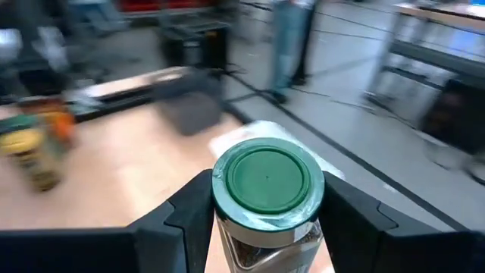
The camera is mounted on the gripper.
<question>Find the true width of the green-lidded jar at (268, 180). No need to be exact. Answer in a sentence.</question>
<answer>I'd say 4 centimetres.</answer>
